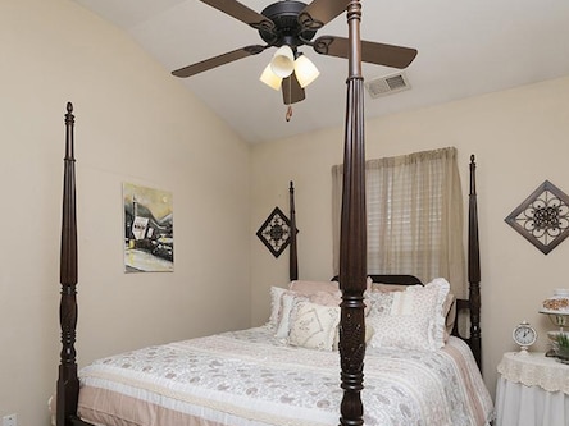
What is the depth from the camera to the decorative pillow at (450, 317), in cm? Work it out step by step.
Edge pixels: (449, 293), (448, 338)
True span parallel to the image plane ≈ 31.9 cm
Apparent span = sqrt((449 - 448)^2 + (338 - 293)^2) = 45 px
Focal length ≈ 420 px
Depth = focal length * true span / apparent span = 420 * 31.9 / 45 = 297.7 cm
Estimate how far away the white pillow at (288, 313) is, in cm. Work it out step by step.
Edge pixels: (297, 295), (275, 338)
True span parallel to the image plane ≈ 34.3 cm
Apparent span = sqrt((297 - 275)^2 + (338 - 295)^2) = 48 px
Depth = focal length * true span / apparent span = 420 * 34.3 / 48 = 300.1 cm
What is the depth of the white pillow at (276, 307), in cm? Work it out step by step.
Edge pixels: (281, 287), (269, 329)
True span parallel to the image plane ≈ 33.2 cm
Apparent span = sqrt((281 - 269)^2 + (329 - 287)^2) = 44 px
Depth = focal length * true span / apparent span = 420 * 33.2 / 44 = 316.9 cm
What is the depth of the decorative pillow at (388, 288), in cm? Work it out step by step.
Edge pixels: (372, 284), (408, 287)
True span parallel to the image plane ≈ 26.8 cm
Apparent span = sqrt((408 - 372)^2 + (287 - 284)^2) = 36 px
Depth = focal length * true span / apparent span = 420 * 26.8 / 36 = 312.7 cm
